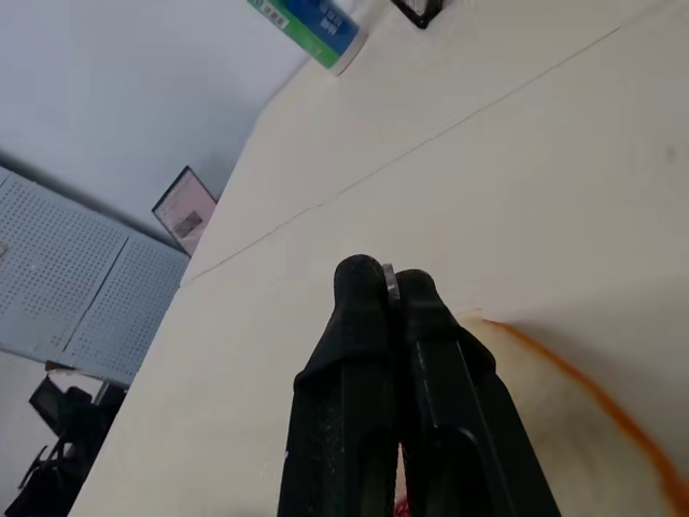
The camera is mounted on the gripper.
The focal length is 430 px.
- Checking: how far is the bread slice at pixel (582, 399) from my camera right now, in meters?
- 0.111 m
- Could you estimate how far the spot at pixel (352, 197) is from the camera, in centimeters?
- 31.6 cm
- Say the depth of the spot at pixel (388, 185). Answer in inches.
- 11.0 in
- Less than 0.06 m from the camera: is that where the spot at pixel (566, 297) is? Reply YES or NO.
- NO
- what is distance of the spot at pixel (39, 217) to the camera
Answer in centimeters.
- 129.2 cm
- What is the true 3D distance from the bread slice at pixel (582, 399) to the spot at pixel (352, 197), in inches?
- 9.0 in
